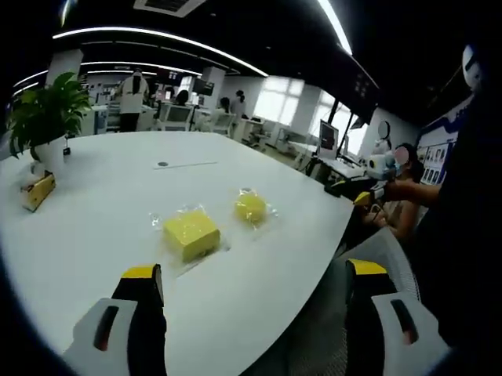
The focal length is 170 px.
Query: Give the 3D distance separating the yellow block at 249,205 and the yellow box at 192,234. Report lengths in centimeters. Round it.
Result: Somewhere around 17 centimeters.
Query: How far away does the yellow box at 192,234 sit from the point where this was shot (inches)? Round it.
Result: Maybe 10 inches.
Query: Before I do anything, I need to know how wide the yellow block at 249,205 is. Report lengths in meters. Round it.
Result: About 0.07 meters, judging by the image.
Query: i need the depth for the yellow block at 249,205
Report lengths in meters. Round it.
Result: It's roughly 0.39 meters from the lens.
